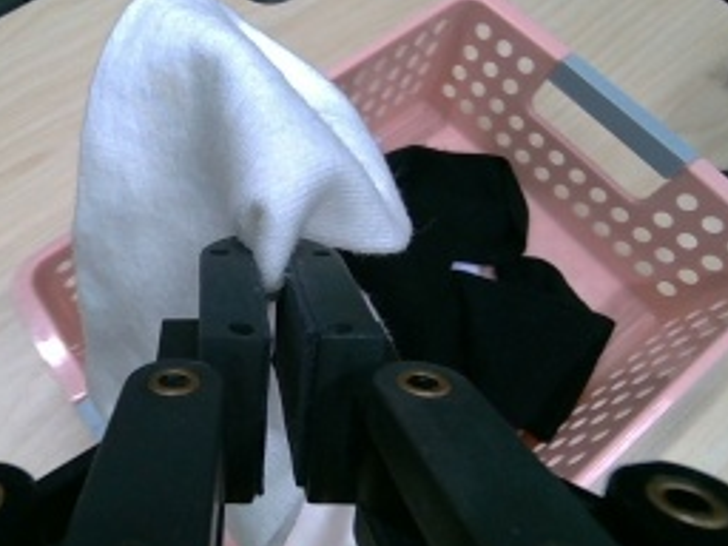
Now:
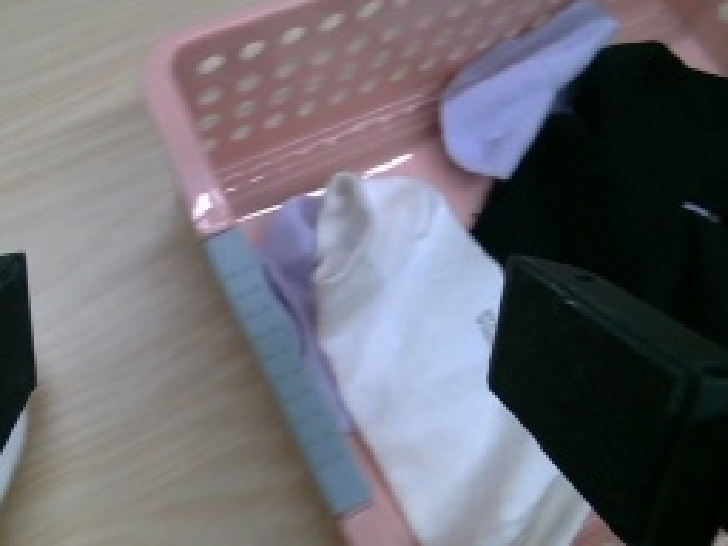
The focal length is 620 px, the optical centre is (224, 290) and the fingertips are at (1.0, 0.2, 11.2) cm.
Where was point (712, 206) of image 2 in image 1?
[480, 260]
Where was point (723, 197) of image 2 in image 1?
[487, 251]
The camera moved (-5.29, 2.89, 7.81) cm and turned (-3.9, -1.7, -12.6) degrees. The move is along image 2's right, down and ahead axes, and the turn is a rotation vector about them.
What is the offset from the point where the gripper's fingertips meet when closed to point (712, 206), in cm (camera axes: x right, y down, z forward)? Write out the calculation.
Same point in image 1: (480, 260)
Lens distortion: small
Without the rotation = (480, 260) rotated by (3.9, 1.7, 12.6) degrees = (507, 277)
Shift in x = 507 - 712 = -205 px
Pixels from centre = 507 - 224 = 283 px
Depth = (focal length · move right - pixels from centre · move ahead) / shift = (620 · (-5.29) - 283 · 7.81) / (-205) = (-3279.8 - 2210.23) / (-205) = -5490.03 / (-205) = 26.8 cm
Right of the camera ≈ 21.3 cm
Down from the camera ≈ -3.7 cm
From the fingertips = (right, down, depth) - fingertips = (21.3, -3.7, 26.8) - (1.0, 0.2, 11.2) = (20.3, -3.9, 15.6) cm
Between the fingers? no
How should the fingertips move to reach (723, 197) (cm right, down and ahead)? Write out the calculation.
Same point in image 1: (487, 251)
Lens distortion: small
Without the rotation = (487, 251) rotated by (3.9, 1.7, 12.6) degrees = (517, 269)
Shift in x = 517 - 723 = -206 px
Pixels from centre = 517 - 224 = 293 px
Depth = (focal length · move right - pixels from centre · move ahead) / shift = (620 · (-5.29) - 293 · 7.81) / (-206) = (-3279.8 - 2288.33) / (-206) = -5568.13 / (-206) = 27.0 cm
Right of the camera ≈ 22.0 cm
Down from the camera ≈ -4.1 cm
From the fingertips = (right, down, depth) - fingertips = (22.0, -4.1, 27.0) - (1.0, 0.2, 11.2) = (21.0, -4.3, 15.8) cm
Between the fingers? no
